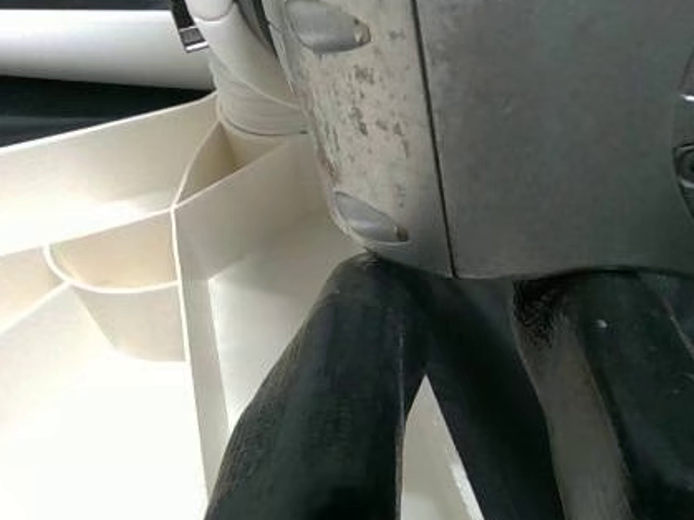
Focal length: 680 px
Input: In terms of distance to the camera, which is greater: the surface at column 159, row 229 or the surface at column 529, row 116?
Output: The surface at column 159, row 229.
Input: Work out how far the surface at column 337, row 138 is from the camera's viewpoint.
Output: Around 75 millimetres.
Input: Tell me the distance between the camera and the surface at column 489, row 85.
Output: Around 63 millimetres.
